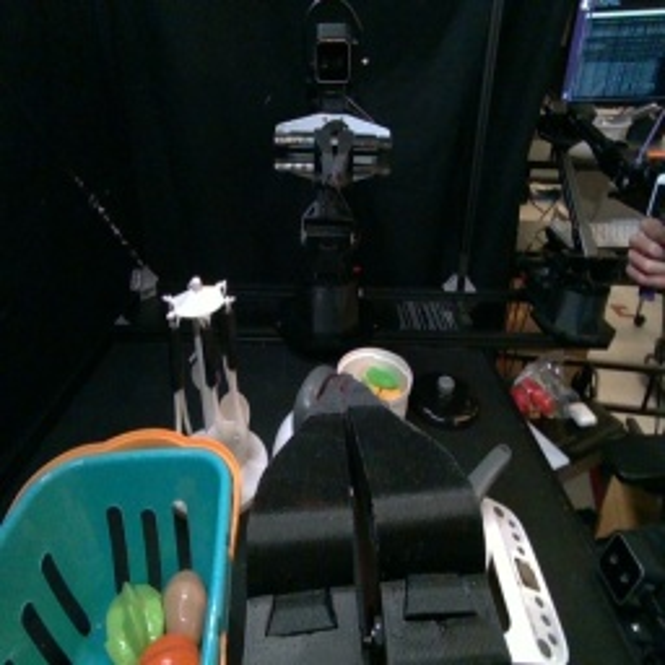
- measured depth of the monitor at (619, 48): 42.7 inches
- depth to point (14, 440): 21.9 inches
- camera range to point (398, 284): 37.7 inches
- which farther point (48, 53) or point (105, 463): Point (48, 53)
- point (84, 375) or point (164, 92) in front: Point (84, 375)
